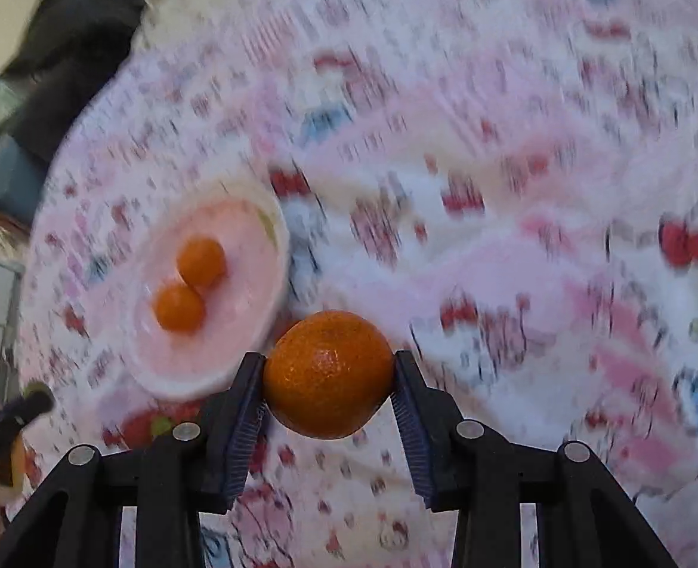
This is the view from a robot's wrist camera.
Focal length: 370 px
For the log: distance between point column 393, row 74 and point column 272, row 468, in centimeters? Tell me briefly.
Between point column 393, row 74 and point column 272, row 468, the distance is 32.2 centimeters.
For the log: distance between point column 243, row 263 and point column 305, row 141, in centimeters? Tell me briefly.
Between point column 243, row 263 and point column 305, row 141, the distance is 11.8 centimeters.
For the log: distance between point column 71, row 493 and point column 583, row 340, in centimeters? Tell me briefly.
Between point column 71, row 493 and point column 583, row 340, the distance is 20.0 centimeters.
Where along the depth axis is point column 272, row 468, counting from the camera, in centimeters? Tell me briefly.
The range from the camera to point column 272, row 468 is 21.1 centimeters.
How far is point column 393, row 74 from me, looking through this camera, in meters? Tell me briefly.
Seen from the camera, point column 393, row 74 lies at a depth of 0.285 meters.
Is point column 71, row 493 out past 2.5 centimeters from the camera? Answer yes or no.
Yes.
